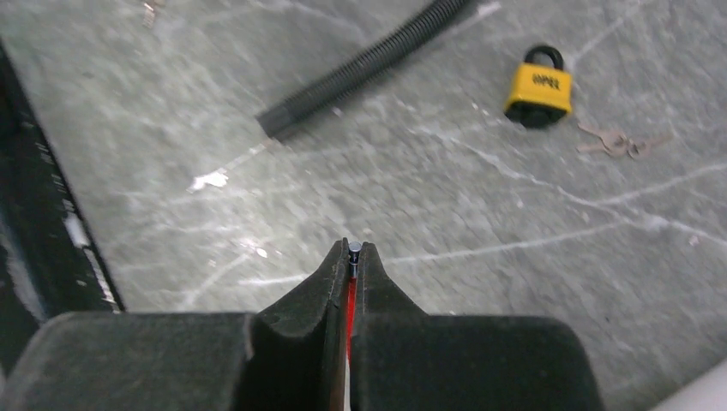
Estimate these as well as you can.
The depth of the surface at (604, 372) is 29.5 cm.
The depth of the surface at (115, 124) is 35.6 cm.
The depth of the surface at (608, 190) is 31.0 cm.
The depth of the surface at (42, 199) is 35.2 cm.
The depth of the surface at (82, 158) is 35.5 cm.
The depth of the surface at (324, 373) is 6.0 cm.
